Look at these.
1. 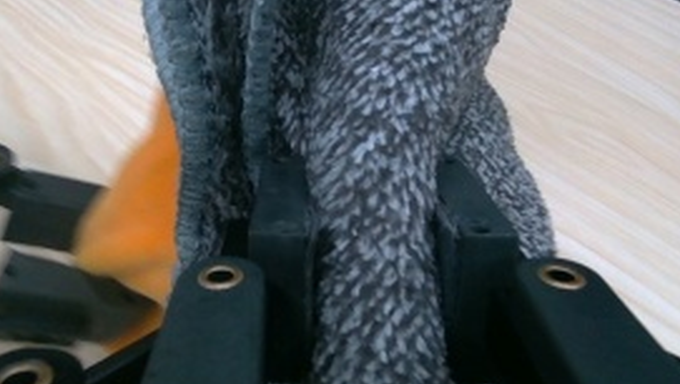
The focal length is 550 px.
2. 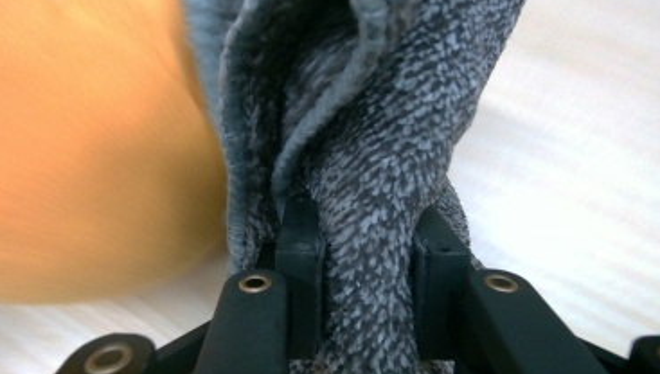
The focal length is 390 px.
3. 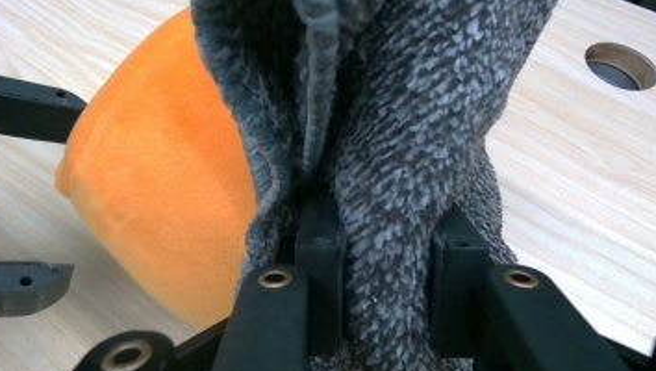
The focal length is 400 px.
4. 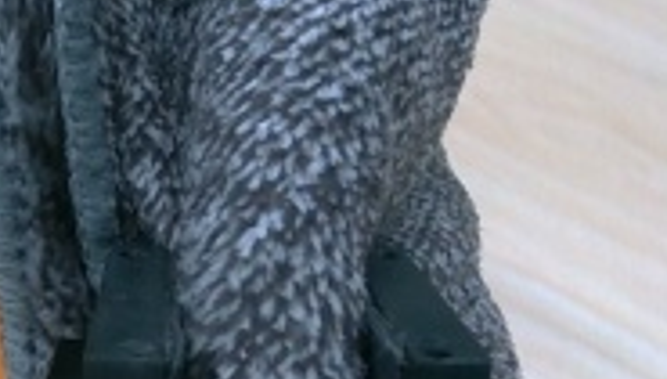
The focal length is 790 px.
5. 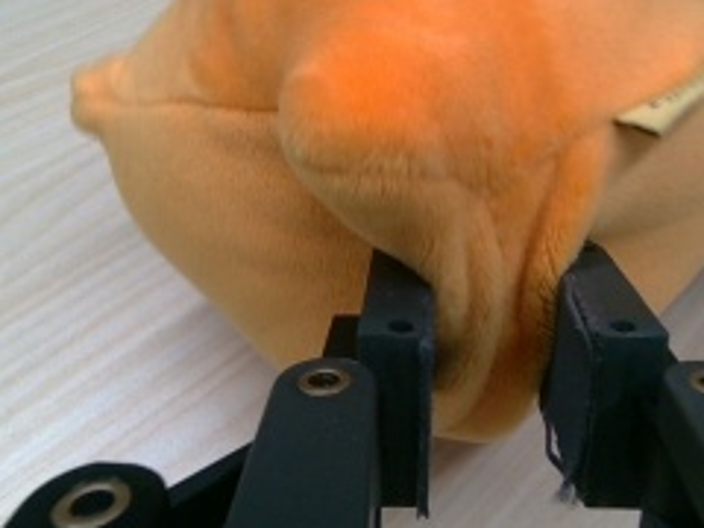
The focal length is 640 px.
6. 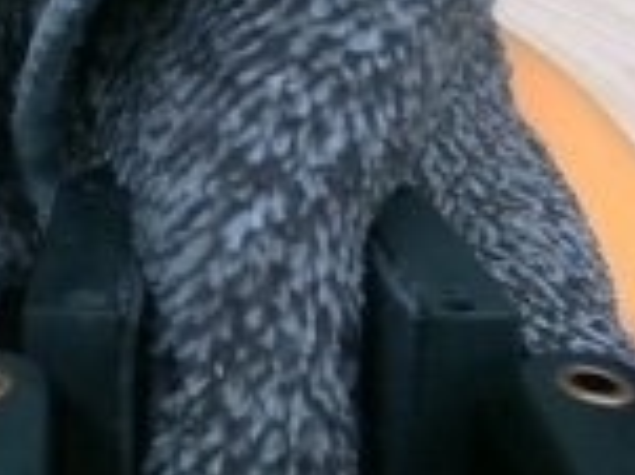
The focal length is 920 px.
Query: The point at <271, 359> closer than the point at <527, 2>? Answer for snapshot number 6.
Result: yes
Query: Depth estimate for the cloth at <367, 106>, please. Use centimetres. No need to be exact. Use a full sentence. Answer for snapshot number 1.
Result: The cloth at <367, 106> has a depth from the camera of 8cm.
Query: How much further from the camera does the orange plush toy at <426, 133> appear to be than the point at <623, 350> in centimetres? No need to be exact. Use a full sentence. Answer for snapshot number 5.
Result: The orange plush toy at <426, 133> sits deeper in the scene than the point at <623, 350>, by 2cm.
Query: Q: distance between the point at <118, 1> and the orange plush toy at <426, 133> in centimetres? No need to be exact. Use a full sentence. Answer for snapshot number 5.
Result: A straight line from the point at <118, 1> to the orange plush toy at <426, 133> would be 25cm long.
